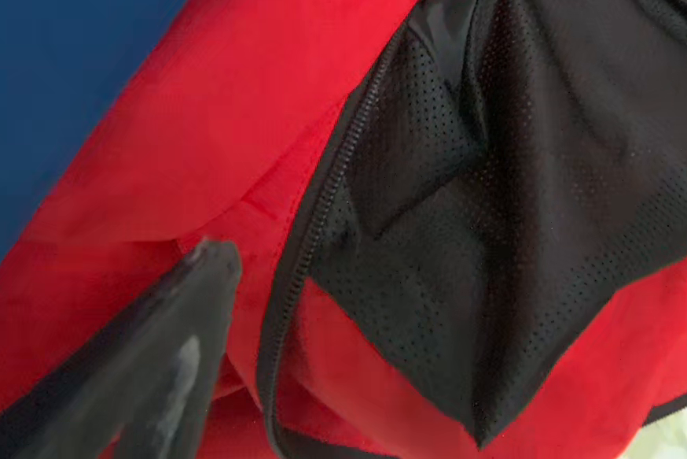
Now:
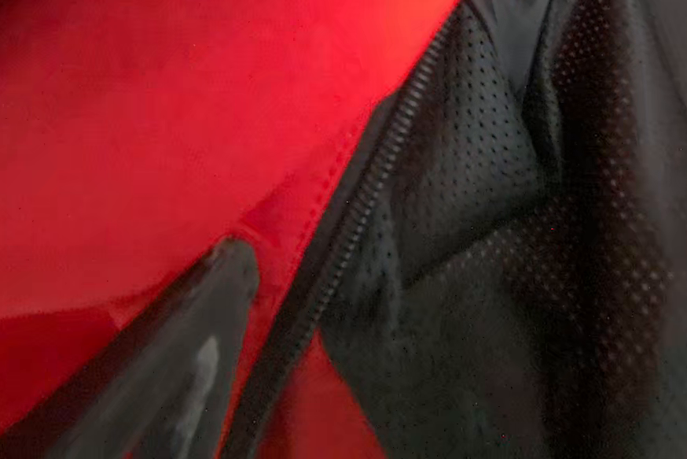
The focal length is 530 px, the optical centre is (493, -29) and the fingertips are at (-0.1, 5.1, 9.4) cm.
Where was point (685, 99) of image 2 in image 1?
[572, 85]
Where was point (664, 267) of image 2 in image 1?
[557, 204]
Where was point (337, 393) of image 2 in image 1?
[327, 302]
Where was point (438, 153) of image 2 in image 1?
[398, 133]
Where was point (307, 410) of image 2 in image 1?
[310, 320]
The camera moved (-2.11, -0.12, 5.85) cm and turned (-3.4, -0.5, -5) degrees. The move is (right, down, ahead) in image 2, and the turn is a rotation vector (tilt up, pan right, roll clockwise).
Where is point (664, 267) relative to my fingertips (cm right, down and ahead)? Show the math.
Match in image 1: (557, 204)
Lens distortion: small
With the camera's turn undone = (557, 204) rotated by (3.4, 0.5, 5) degrees = (541, 172)
Parallax in x = 541 − 664 = -123 px
Pixels from centre = 541 − 493 = 48 px
Depth = (focal length × move right − pixels from centre × move ahead) ÷ parallax = (530 × (-2.11) − 48 × 5.85) ÷ (-123) = (-1118.3 − 280.8) ÷ (-123) = -1399.1 ÷ (-123) = 11.4 cm
Right of the camera ≈ 3.7 cm
Down from the camera ≈ 6.0 cm
From the fingertips = (right, down, depth) − fingertips = (3.7, 6.0, 11.4) − (-0.1, 5.1, 9.4) = (3.8, 0.9, 2.0) cm
Between the fingers? maybe
